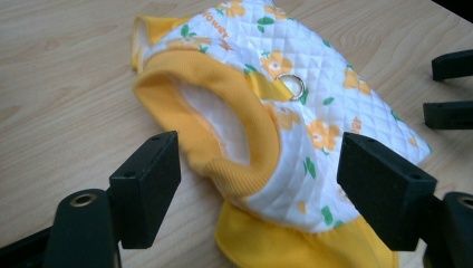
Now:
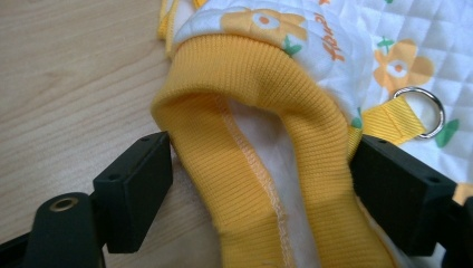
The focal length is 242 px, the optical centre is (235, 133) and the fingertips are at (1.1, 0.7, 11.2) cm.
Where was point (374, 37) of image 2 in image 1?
[259, 51]
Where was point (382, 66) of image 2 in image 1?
[266, 64]
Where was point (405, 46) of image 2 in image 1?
[276, 54]
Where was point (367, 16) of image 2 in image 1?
[253, 40]
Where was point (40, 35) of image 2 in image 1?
[55, 68]
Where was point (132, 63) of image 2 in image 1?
[114, 78]
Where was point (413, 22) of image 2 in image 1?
[276, 41]
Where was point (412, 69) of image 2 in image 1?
[282, 65]
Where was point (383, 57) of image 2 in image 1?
[266, 60]
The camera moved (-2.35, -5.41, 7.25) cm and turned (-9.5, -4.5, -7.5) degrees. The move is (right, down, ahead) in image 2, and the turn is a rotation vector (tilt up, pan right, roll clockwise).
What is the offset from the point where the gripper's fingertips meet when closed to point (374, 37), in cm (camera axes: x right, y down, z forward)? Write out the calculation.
In image 1: (259, 51)
Lens distortion: small
Corrected for the turn = (259, 51) rotated by (9.5, 4.5, 7.5) degrees = (295, 7)
Shift in x = 295 - 374 = -79 px
Pixels from centre = 295 - 235 = 60 px
Depth = (focal length · move right - pixels from centre · move ahead) / shift = (242 · (-2.35) - 60 · 7.25) / (-79) = (-568.7 - 435) / (-79) = -1003.7 / (-79) = 12.7 cm
Right of the camera = (x - centre x) · depth / focal length = (374 - 235) · 12.7 / 242 = 7.3 cm
Down from the camera = (y - centre y) · depth / focal length = (37 - 133) · 12.7 / 242 = -5.0 cm
From the fingertips = (right, down, depth) - fingertips = (7.3, -5.0, 12.7) - (1.1, 0.7, 11.2) = (6.2, -5.7, 1.5) cm
Between the fingers? no
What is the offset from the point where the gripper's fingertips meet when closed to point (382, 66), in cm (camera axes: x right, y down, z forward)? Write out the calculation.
In image 1: (266, 64)
Lens distortion: small
Corrected for the turn = (266, 64) rotated by (9.5, 4.5, 7.5) degrees = (300, 23)
Shift in x = 300 - 382 = -82 px
Pixels from centre = 300 - 235 = 65 px
Depth = (focal length · move right - pixels from centre · move ahead) / shift = (242 · (-2.35) - 65 · 7.25) / (-82) = (-568.7 - 471.25) / (-82) = -1039.95 / (-82) = 12.7 cm
Right of the camera = (x - centre x) · depth / focal length = (382 - 235) · 12.7 / 242 = 7.7 cm
Down from the camera = (y - centre y) · depth / focal length = (66 - 133) · 12.7 / 242 = -3.5 cm
From the fingertips = (right, down, depth) - fingertips = (7.7, -3.5, 12.7) - (1.1, 0.7, 11.2) = (6.6, -4.2, 1.5) cm
Between the fingers? no
